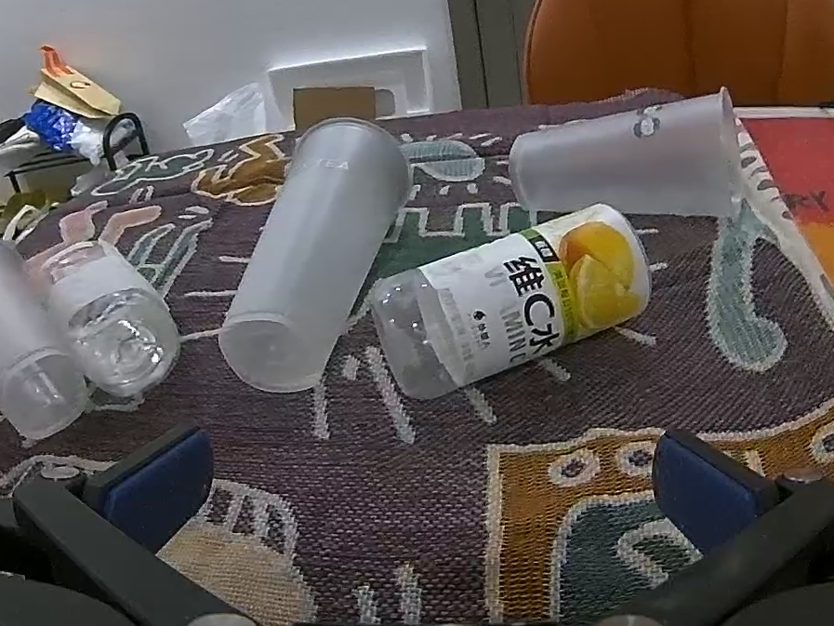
Looking at this picture, how long is the white label at <518, 296> (cm)? Just the number.
11.0

Could a parallel gripper set to 10cm close around the white label at <518, 296>? True or false?
true

What is the depth value of the white label at <518, 296> (cm)? Just the number.
31.3

